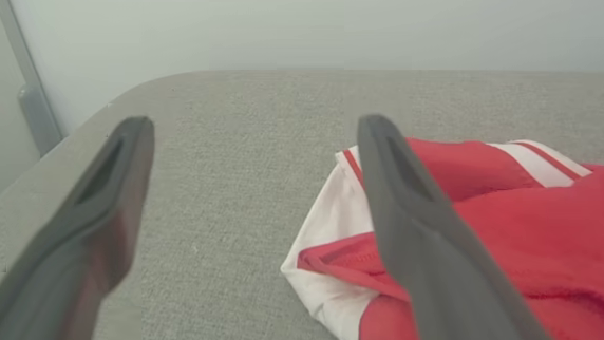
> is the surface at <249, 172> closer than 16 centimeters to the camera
No.
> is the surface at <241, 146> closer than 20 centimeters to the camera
No.
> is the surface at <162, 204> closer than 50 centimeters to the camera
Yes.
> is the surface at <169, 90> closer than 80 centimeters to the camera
Yes.
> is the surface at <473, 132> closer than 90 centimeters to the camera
Yes.
